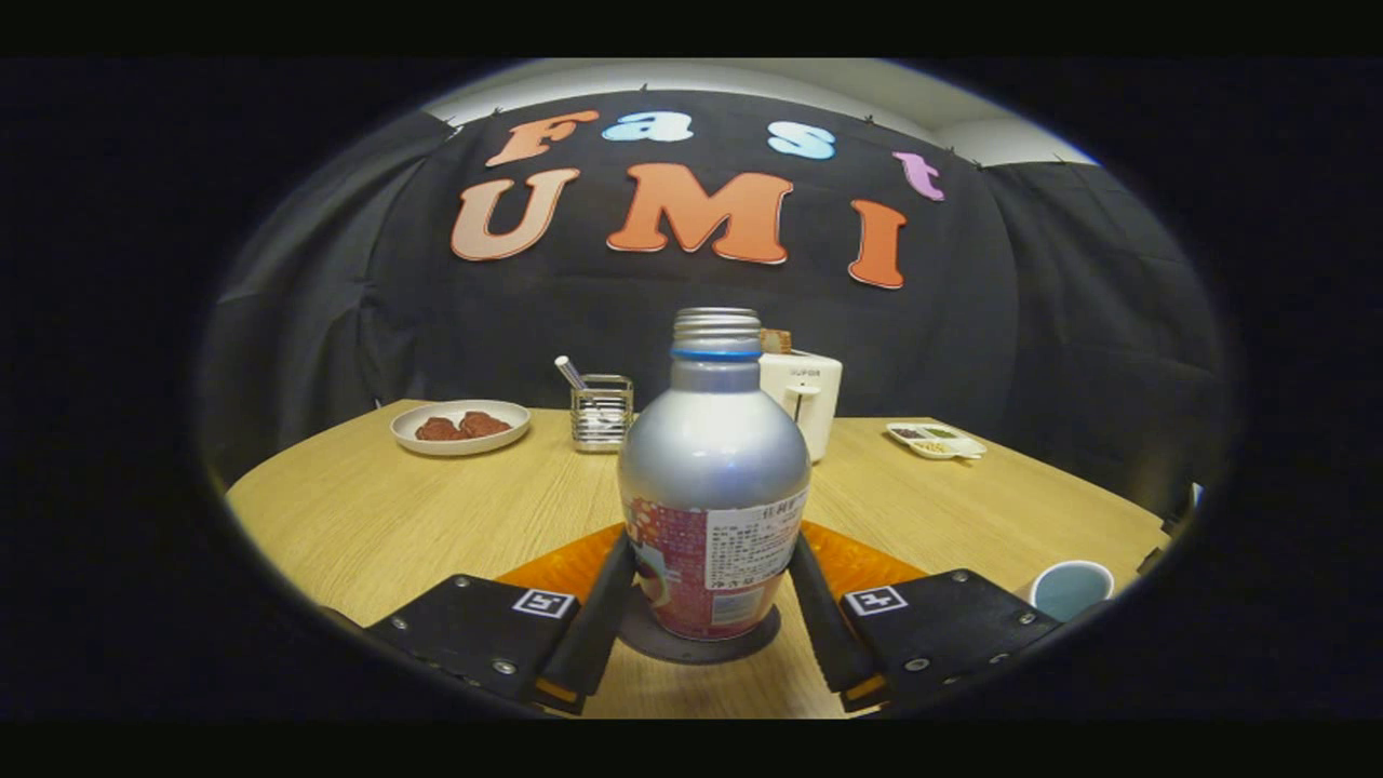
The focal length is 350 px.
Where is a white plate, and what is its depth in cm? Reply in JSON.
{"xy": [963, 446], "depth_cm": 46.4}
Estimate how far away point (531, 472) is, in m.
0.358
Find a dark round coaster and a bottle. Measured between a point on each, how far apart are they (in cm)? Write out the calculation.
Dark round coaster: pixel (645, 635), depth ~ 14.1 cm
Bottle: pixel (713, 455), depth ~ 9.7 cm
Offset across the image ~ 12.3 cm
Depth offset = 14.1 - 9.7 = 4.4 cm
Total distance = sqrt(offset across the image**2 + depth offset**2) = sqrt(12.3**2 + 4.4**2) = 13.1 cm
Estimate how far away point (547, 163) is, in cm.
57.0
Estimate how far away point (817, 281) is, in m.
0.676
